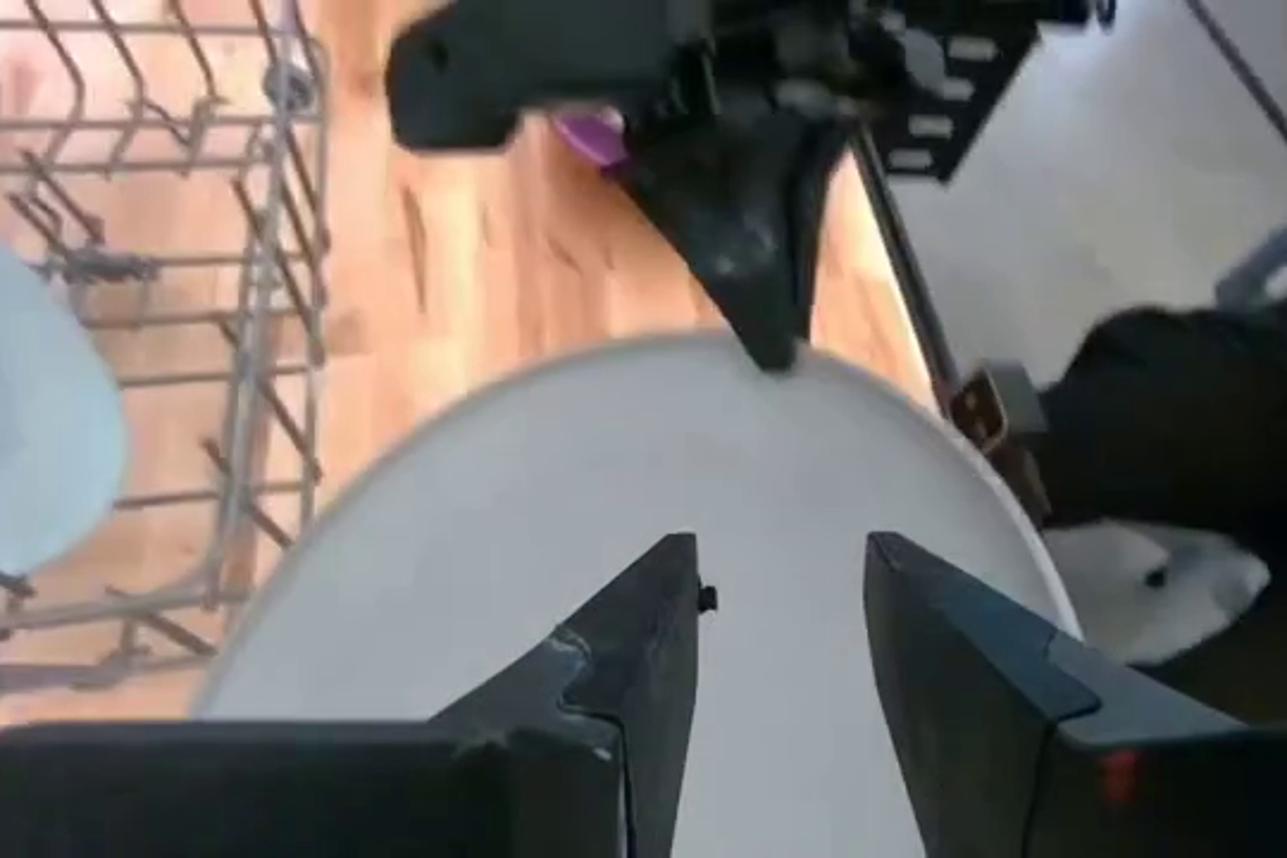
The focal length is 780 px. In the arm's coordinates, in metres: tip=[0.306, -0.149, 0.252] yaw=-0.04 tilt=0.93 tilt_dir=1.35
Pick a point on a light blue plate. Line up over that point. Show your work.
Light blue plate: at (39, 425)
Going straight down, the gripper lands at: (611, 800)
Gap right in the image ≈ -0.184 m
Gap up in the image ≈ 0.079 m
Image right, in the arm's axes = (cos(yaw), sin(yaw)) = (cos(-0.04), sin(-0.04)) = (0.999, -0.040)
Image up, in the arm's axes = (-sin(yaw), cos(yaw)) = (0.040, 0.999)
Move = gap right * image right + gap up * image up = -0.184 * (0.999, -0.040) + 0.079 * (0.040, 0.999) = (-0.181, 0.086) m
New position = tip + move = (0.306, -0.149) + (-0.181, 0.086) = (0.125, -0.063) m
Distance to move = sqrt((-0.181)^2 + 0.086^2) = 0.200 m
Lined up before moving (within 0.02 m)? 0.200 >= 0.02, so no
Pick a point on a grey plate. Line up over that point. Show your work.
Grey plate: at (644, 442)
Going straight down, the gripper lands at: (611, 800)
Gap right in the image ≈ -0.010 m (measured parallel to the ground, though from here the point appears right of the landing spot)
Gap up in the image ≈ 0.085 m
Image right, in the arm's axes = (cos(yaw), sin(yaw)) = (cos(-0.04), sin(-0.04)) = (0.999, -0.040)
Image up, in the arm's axes = (-sin(yaw), cos(yaw)) = (0.040, 0.999)
Move = gap right * image right + gap up * image up = -0.010 * (0.999, -0.040) + 0.085 * (0.040, 0.999) = (-0.007, 0.085) m
New position = tip + move = (0.306, -0.149) + (-0.007, 0.085) = (0.299, -0.064) m
Distance to move = sqrt((-0.007)^2 + 0.085^2) = 0.085 m
Lined up before moving (within 0.02 m)? 0.085 >= 0.02, so no
